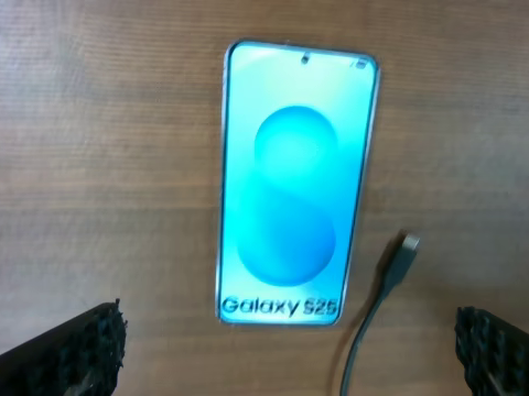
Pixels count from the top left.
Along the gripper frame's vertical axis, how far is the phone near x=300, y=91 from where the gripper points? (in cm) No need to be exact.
It's 4 cm up.
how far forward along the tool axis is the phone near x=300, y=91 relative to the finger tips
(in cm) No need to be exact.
I'd say 10 cm.
